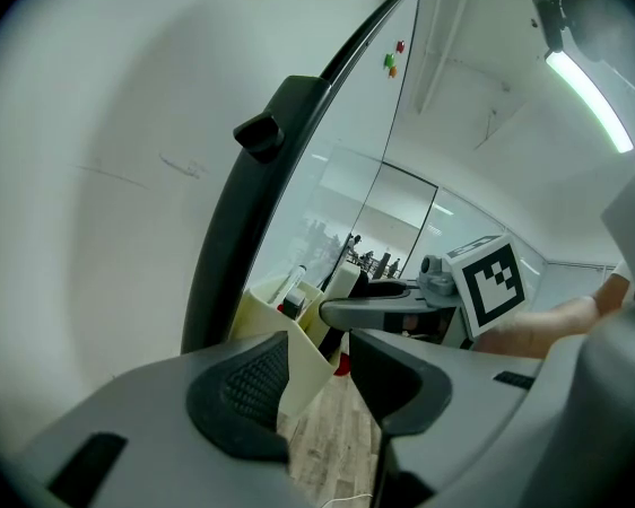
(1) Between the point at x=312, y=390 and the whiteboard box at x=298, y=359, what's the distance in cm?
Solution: about 3.4 centimeters
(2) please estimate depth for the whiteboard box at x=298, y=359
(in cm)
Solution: about 13.0 centimeters
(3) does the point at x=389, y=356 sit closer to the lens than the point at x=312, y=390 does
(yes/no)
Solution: yes
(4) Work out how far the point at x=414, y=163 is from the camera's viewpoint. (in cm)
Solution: about 194.1 centimeters
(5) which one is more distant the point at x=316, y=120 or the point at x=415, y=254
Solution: the point at x=415, y=254
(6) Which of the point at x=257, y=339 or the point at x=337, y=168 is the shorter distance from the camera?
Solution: the point at x=257, y=339
